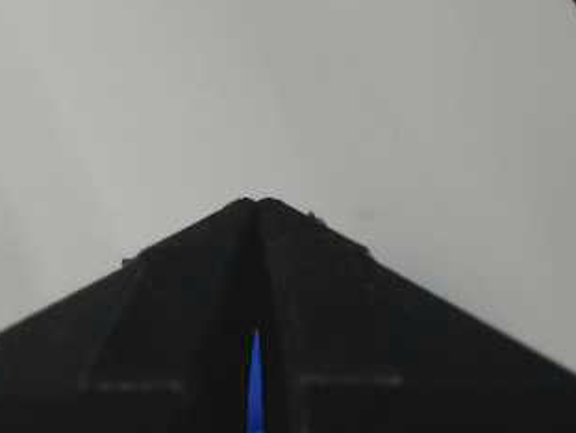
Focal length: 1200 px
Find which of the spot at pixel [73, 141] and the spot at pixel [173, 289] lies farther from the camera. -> the spot at pixel [73, 141]
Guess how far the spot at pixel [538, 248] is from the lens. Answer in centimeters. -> approximately 29.5 centimeters
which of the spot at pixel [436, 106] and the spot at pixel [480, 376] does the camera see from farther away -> the spot at pixel [436, 106]
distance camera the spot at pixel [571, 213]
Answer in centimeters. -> approximately 29.8 centimeters
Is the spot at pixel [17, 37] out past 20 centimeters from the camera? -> yep
